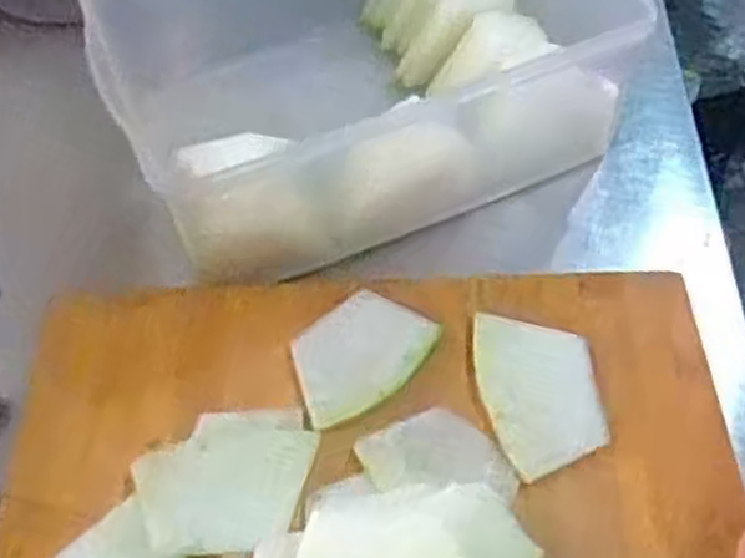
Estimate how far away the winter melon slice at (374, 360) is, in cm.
45.5
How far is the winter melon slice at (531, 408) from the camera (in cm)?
43.8
